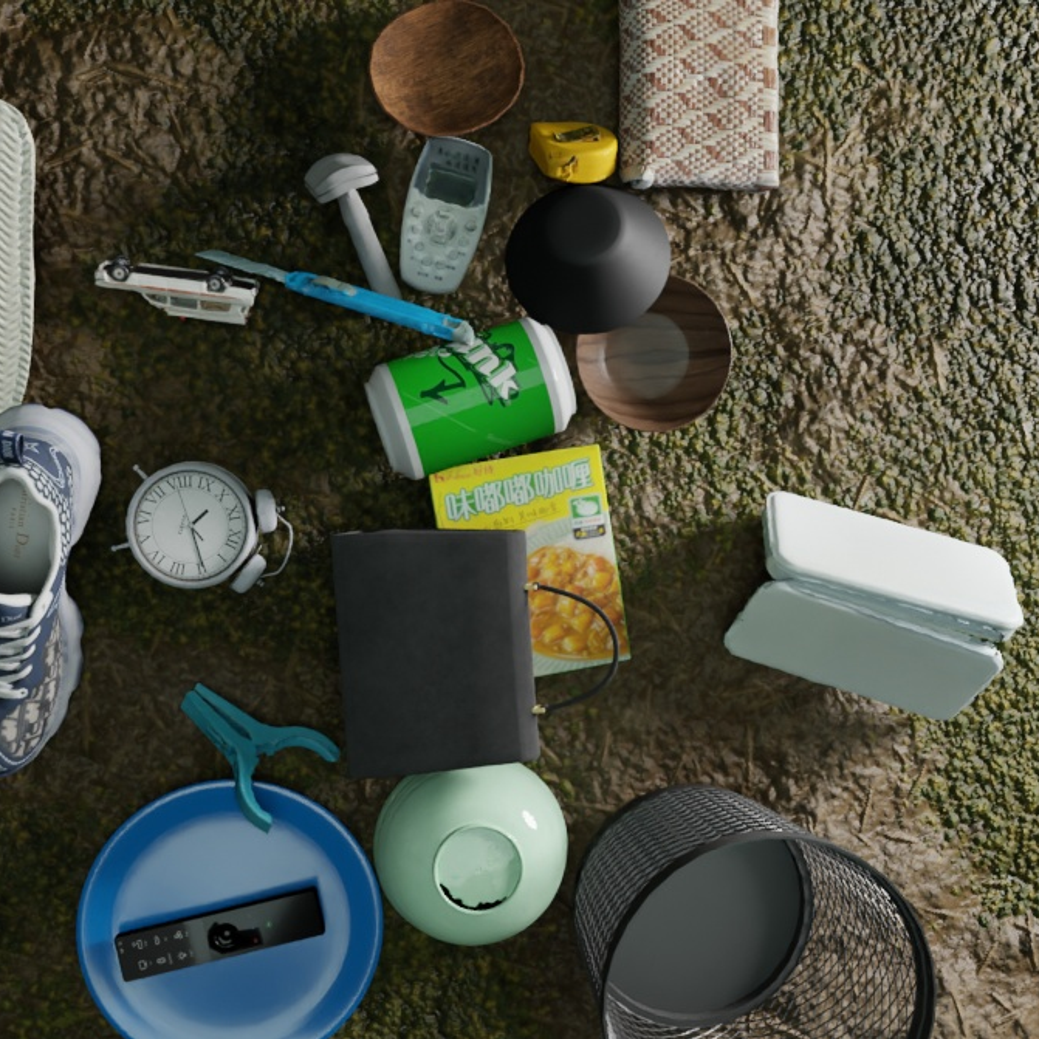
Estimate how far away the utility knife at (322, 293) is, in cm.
102.6
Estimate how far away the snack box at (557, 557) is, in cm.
107.9
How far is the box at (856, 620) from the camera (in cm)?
110.9
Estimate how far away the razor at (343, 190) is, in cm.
103.5
